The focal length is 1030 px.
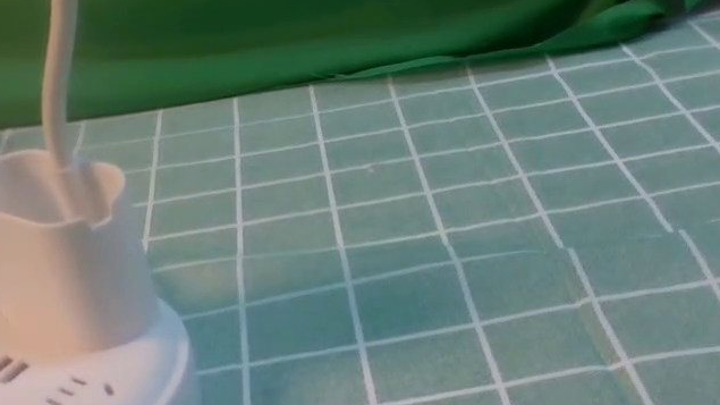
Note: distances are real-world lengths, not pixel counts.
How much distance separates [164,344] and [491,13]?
1.144 ft

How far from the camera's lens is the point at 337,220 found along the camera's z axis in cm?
50.9

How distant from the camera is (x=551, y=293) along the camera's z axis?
0.435m

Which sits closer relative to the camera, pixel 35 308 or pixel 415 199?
pixel 35 308

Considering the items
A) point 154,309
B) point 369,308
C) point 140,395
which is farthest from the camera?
point 369,308

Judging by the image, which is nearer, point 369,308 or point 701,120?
point 369,308

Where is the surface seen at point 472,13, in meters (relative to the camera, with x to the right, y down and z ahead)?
(0.069, -0.117, 0.650)

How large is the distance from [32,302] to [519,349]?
189 mm

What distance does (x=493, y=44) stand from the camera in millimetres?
653

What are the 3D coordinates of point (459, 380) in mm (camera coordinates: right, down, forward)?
(38, 69, 392)

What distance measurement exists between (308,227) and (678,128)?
0.204 metres

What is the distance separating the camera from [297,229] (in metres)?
0.507

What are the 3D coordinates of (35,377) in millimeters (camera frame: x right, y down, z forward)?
(-120, 64, 375)

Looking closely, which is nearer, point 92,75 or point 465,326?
point 465,326

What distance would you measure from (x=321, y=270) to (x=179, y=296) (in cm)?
6.6

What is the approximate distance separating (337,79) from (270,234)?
0.595 feet

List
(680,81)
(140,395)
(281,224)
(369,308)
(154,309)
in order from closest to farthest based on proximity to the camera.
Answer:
(140,395), (154,309), (369,308), (281,224), (680,81)

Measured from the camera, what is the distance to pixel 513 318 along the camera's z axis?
422 mm

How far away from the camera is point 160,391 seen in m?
0.364

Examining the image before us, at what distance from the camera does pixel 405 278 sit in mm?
457

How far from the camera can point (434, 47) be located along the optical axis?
25.65 inches

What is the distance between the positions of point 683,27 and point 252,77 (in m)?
0.272

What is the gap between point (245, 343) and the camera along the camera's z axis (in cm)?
43.0
